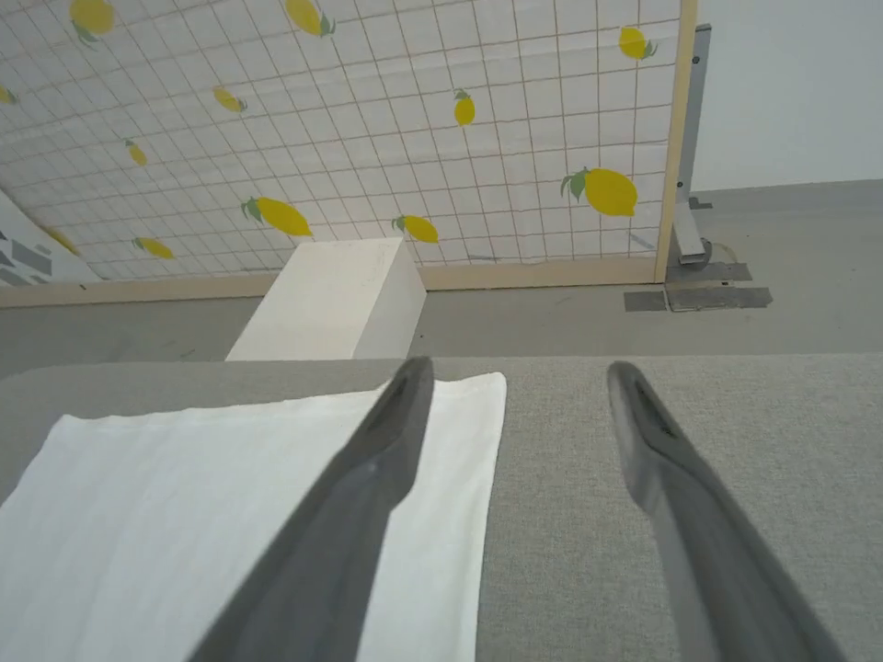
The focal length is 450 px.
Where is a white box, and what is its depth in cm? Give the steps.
Location: (338, 311)
Edge pixels: (261, 302), (424, 297)
Size in the image = sqrt((424 - 261)^2 + (302 - 297)^2) = 163 px
Real size ≈ 28.7 cm
Distance from the camera = focal length * real size / size in the image = 450 * 28.7 / 163 = 79.2 cm
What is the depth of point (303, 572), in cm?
6.0
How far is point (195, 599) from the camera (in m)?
0.237
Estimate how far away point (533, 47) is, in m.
0.572
